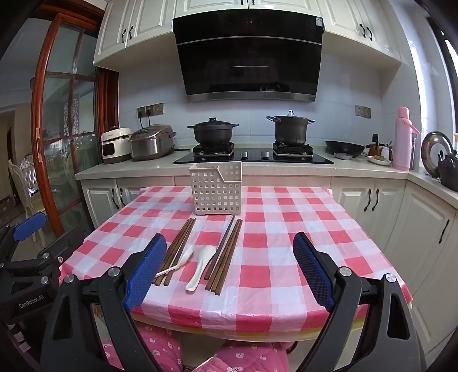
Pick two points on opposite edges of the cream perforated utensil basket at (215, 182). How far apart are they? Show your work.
Real size ≈ 14.1 cm
Edges: (191, 188), (240, 188)
Size in pixels = 240 - 191 = 49 px
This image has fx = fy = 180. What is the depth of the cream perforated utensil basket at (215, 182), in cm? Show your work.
Depth = focal length × real size / size in pixels = 180 × 14.1 / 49 = 51.8 cm
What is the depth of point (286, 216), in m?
0.51
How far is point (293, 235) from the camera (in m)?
0.41
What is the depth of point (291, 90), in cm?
100.7
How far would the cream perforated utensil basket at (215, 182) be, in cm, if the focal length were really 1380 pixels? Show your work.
Depth = focal length × real size / size in pixels = 1380 × 14.1 / 49 = 397.1 cm
